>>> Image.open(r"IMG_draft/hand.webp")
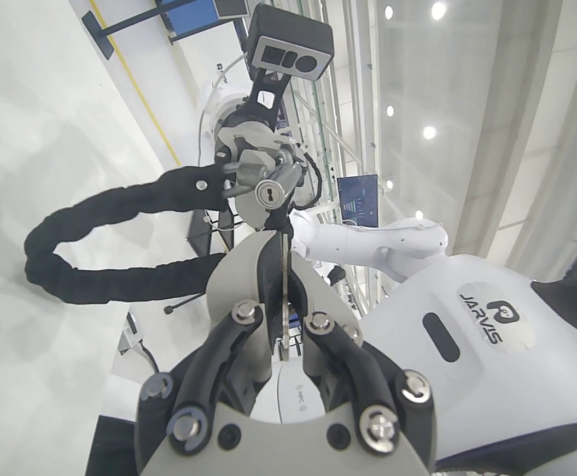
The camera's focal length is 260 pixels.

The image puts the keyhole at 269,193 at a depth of 15.5 centimetres.
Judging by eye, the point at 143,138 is 55.6 centimetres from the camera.
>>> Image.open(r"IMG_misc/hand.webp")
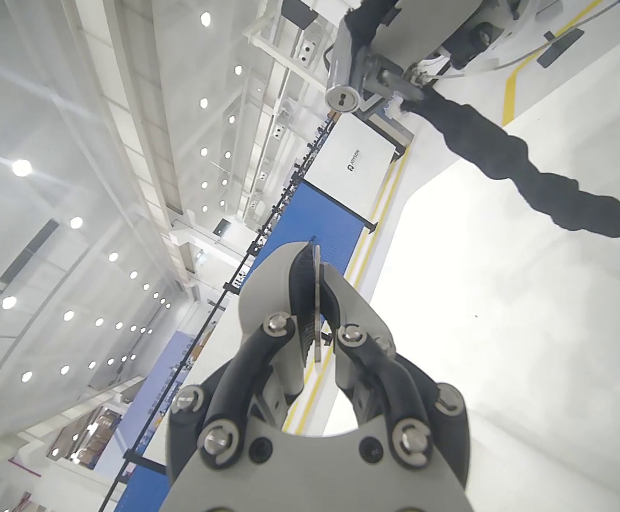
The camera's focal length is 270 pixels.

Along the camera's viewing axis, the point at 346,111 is 13.7 centimetres out.
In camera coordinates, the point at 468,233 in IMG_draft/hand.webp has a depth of 486.9 centimetres.
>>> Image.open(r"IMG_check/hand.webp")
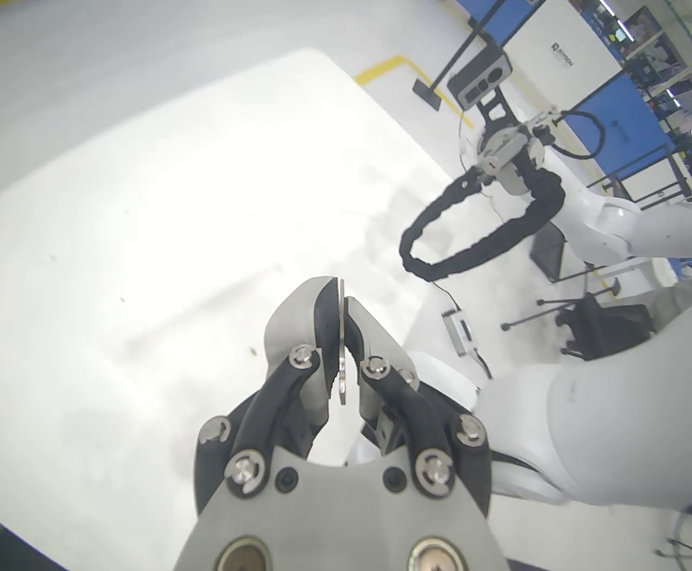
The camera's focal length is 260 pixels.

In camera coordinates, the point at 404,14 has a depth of 267.9 centimetres.
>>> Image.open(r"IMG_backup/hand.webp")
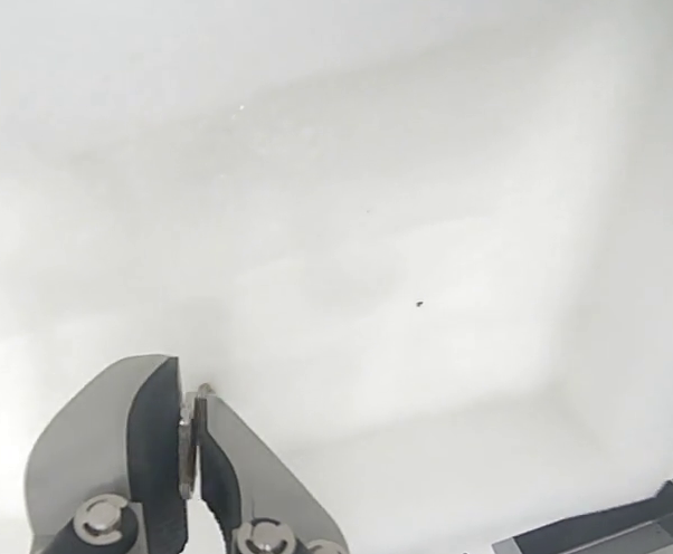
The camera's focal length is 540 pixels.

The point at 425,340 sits 15.9 centimetres from the camera.
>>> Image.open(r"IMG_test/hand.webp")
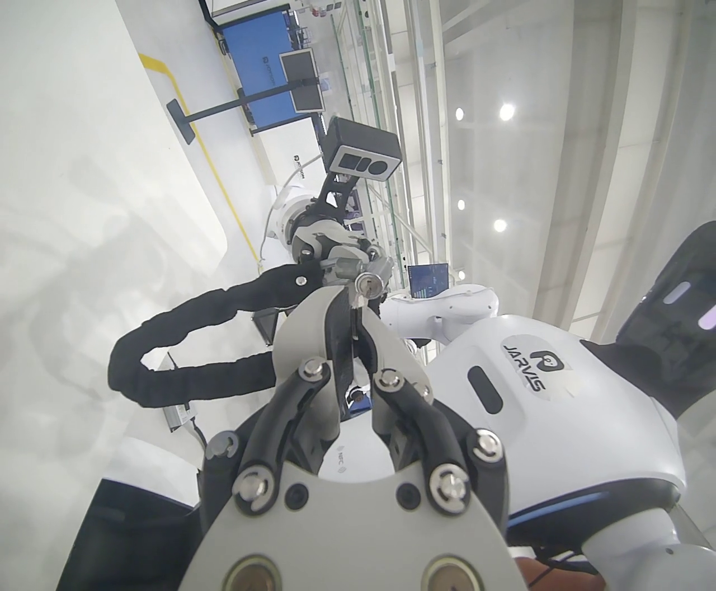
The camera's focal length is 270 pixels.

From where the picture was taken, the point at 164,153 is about 47.1 centimetres away.
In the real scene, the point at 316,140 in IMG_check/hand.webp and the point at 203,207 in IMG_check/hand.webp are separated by 29.0 centimetres, point to point.
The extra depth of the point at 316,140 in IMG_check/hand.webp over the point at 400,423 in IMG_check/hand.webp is 47.0 centimetres.
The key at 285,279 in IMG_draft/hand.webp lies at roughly 11.5 centimetres from the camera.
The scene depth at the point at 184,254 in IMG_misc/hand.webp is 712.4 centimetres.
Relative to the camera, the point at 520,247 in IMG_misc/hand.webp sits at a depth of 33.1 centimetres.
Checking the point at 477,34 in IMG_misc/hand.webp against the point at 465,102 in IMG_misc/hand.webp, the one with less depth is the point at 477,34 in IMG_misc/hand.webp.
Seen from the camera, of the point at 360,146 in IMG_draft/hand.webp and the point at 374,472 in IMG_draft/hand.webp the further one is the point at 360,146 in IMG_draft/hand.webp.
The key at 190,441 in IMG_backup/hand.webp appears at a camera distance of 11.3 centimetres.
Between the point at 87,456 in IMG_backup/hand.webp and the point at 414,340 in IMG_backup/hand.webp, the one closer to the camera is the point at 87,456 in IMG_backup/hand.webp.
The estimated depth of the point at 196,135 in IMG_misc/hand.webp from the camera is 550.3 centimetres.
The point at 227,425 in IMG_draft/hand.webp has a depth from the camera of 5.9 centimetres.
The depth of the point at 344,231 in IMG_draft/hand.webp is 56.4 centimetres.
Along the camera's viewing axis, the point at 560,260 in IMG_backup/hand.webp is 15.7 centimetres out.
